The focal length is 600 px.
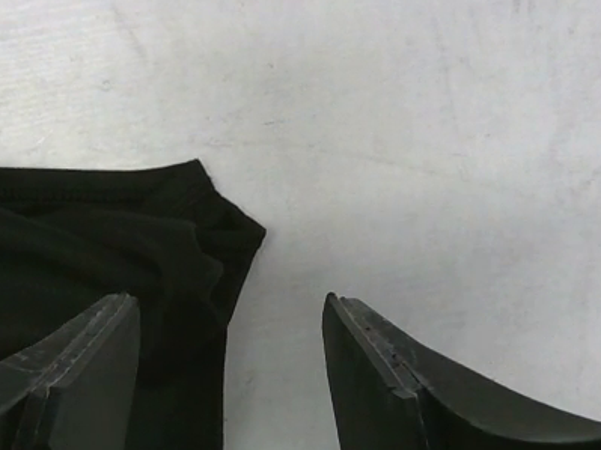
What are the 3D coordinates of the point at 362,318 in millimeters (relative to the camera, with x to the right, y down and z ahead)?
(12, 19, 123)

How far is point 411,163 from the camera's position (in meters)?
0.25

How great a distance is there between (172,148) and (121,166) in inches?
0.86

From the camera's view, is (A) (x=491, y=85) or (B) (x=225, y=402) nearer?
(B) (x=225, y=402)

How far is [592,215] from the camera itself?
0.870 ft

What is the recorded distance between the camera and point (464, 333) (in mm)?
252

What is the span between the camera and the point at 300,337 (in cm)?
24.0

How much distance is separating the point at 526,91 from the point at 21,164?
0.21 m

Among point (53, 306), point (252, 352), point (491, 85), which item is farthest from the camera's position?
point (491, 85)

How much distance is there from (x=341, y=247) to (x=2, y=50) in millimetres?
158

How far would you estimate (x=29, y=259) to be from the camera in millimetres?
214

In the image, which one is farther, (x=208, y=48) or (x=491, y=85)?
(x=491, y=85)

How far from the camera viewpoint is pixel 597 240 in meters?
0.27

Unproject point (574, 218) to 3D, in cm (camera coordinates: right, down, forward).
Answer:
(11.5, -0.3, 26.4)

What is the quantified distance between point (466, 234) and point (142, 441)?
0.15 metres

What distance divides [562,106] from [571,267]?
69 millimetres

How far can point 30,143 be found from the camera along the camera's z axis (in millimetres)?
225

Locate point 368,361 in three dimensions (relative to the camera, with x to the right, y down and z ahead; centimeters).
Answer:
(1.2, 2.4, 10.7)

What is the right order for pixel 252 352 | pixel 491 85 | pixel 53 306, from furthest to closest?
pixel 491 85 → pixel 252 352 → pixel 53 306

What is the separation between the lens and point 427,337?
0.818ft

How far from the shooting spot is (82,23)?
0.23m

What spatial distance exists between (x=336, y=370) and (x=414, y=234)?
121 mm

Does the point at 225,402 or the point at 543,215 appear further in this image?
the point at 543,215
